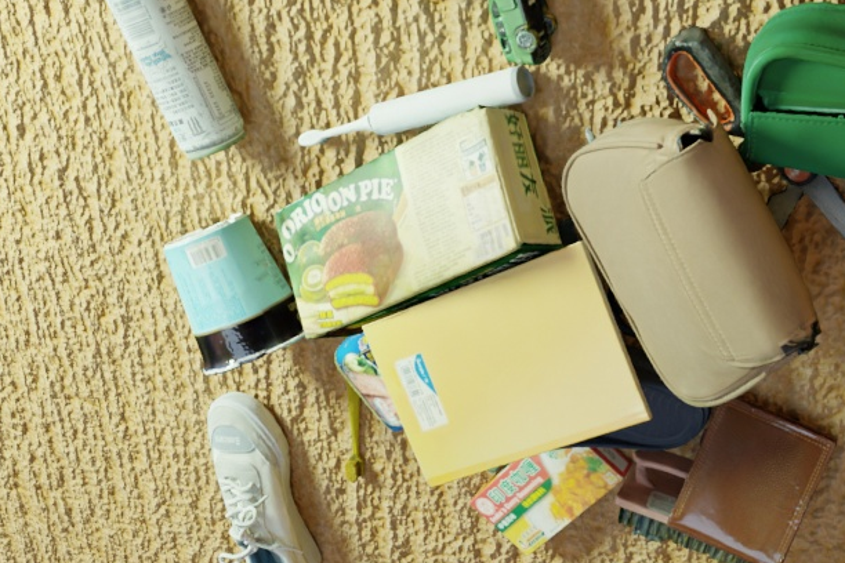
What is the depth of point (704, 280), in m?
0.821
